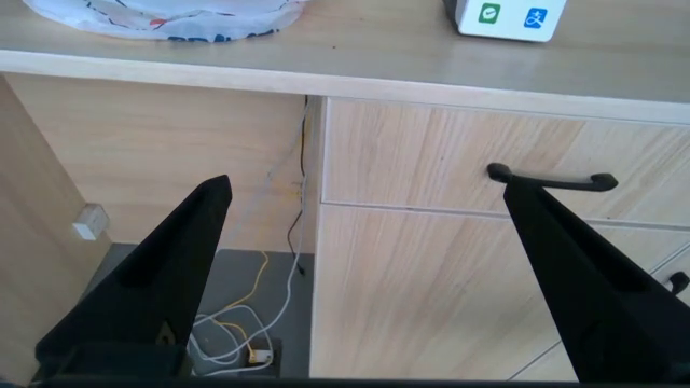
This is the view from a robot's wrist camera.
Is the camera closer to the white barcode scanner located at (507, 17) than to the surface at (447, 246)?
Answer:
Yes
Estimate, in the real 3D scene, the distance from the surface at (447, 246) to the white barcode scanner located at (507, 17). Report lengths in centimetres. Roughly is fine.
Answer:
My estimate is 26 cm.
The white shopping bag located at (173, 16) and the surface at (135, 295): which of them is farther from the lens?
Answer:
The white shopping bag located at (173, 16) is more distant.
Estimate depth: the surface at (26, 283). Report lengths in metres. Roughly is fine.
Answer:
The surface at (26, 283) sits about 0.93 m away.
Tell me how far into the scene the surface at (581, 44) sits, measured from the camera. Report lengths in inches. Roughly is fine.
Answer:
About 15 in.
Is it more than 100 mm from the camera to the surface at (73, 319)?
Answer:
No
